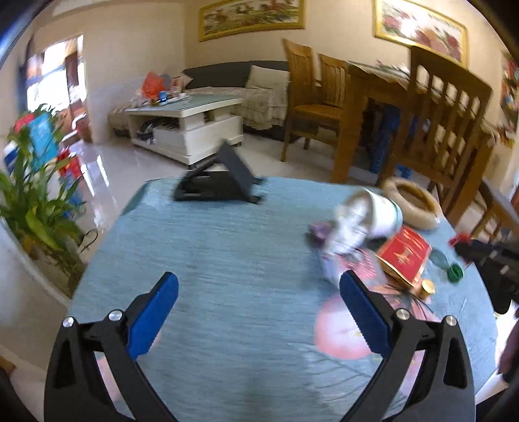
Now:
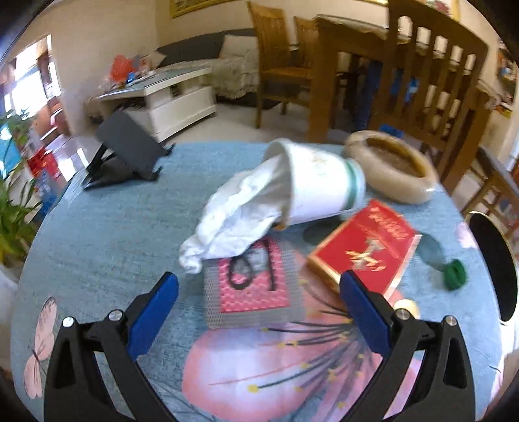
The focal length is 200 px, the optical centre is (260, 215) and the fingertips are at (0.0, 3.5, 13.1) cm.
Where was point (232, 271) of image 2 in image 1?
[348, 261]
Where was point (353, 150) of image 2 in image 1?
[390, 193]
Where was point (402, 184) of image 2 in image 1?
[420, 217]
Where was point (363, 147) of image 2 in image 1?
[395, 191]
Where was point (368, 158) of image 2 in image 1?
[399, 199]
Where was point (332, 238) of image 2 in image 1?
[388, 247]
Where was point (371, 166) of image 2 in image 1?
[402, 205]
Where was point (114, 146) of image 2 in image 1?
[232, 171]
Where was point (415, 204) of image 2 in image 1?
[428, 230]
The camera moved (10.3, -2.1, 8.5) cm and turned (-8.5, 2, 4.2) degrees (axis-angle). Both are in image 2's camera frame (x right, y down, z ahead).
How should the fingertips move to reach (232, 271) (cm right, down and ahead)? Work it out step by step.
Same point in image 1: (348, 261)
Lens distortion: too large to triangulate
Depth ≈ 11.4 cm
Right of the camera = (x - centre x) * depth / focal length = (232 - 260) * 11.4 / 200 = -1.6 cm
Down from the camera = (y - centre y) * depth / focal length = (271 - 215) * 11.4 / 200 = 3.2 cm
Offset = (right, down, depth) - fingertips = (-1.6, 3.2, 11.4) - (0.0, 3.5, 13.1) = (-1.6, -0.3, -1.7) cm
Between the fingers? yes
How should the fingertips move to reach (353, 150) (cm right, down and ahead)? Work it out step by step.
Same point in image 1: (390, 193)
Lens distortion: too large to triangulate
Depth ≈ 20.8 cm
Right of the camera ≈ 11.0 cm
Down from the camera ≈ -7.7 cm
Offset = (right, down, depth) - fingertips = (11.0, -7.7, 20.8) - (0.0, 3.5, 13.1) = (11.0, -11.2, 7.7) cm
Between the fingers? no
